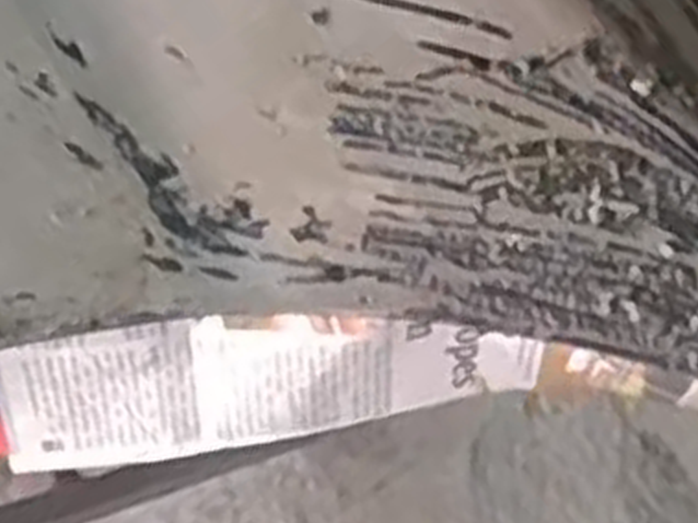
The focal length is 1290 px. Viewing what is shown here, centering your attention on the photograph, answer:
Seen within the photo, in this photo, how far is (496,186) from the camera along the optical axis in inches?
17.10

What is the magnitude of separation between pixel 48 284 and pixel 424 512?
966mm

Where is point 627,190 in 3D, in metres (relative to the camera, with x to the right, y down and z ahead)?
(0.094, -0.024, 0.429)

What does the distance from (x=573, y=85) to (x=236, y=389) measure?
0.526ft

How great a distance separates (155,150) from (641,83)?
170 millimetres

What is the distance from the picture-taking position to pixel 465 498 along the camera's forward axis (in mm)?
1356

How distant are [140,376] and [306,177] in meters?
0.09

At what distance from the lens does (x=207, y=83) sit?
17.97 inches

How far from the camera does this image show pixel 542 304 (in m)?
0.42

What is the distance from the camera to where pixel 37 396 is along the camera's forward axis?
465 millimetres

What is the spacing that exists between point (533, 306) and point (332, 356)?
0.249 feet

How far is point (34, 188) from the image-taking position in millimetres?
442

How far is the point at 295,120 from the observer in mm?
451

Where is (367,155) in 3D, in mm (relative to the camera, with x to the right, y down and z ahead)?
(7, -37, 444)

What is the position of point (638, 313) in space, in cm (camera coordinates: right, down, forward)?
(9.5, 1.7, 41.8)

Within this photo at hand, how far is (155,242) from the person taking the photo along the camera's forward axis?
44.1cm

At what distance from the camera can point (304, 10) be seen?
458 millimetres
